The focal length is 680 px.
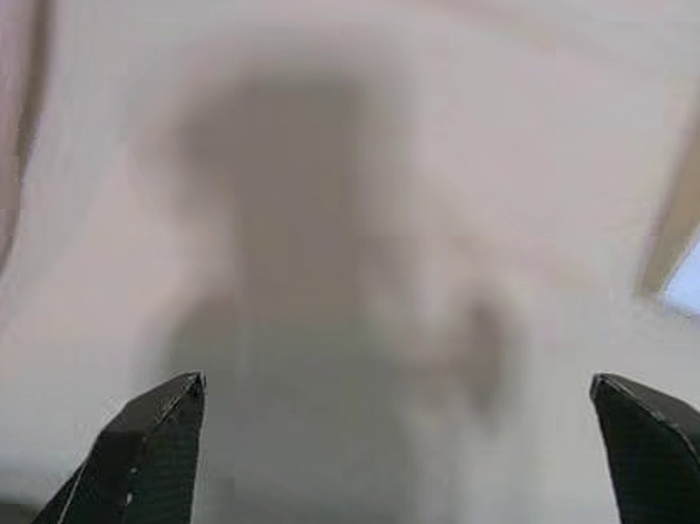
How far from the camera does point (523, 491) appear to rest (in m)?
0.188

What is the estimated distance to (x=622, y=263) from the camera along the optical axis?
191mm

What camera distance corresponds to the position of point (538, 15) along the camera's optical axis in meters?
0.204

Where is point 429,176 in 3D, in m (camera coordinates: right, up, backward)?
(0.023, 0.024, -0.198)

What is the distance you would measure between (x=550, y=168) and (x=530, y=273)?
31 mm

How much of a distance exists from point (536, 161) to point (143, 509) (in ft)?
0.505

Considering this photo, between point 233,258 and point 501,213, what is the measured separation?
0.256ft

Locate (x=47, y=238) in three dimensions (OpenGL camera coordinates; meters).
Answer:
(-0.088, 0.007, -0.197)

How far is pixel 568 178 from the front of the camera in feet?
0.642

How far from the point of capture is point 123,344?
7.63 inches

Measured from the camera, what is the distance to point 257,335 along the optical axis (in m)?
0.192

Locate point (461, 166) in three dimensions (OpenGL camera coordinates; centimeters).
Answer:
(3.2, 2.7, -19.8)

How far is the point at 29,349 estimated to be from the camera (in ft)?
0.638

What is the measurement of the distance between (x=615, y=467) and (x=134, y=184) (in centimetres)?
15.1

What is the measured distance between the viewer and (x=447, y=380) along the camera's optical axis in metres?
0.190

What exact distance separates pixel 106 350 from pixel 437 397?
3.80 inches

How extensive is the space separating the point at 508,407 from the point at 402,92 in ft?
0.315

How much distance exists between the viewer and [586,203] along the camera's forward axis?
194mm
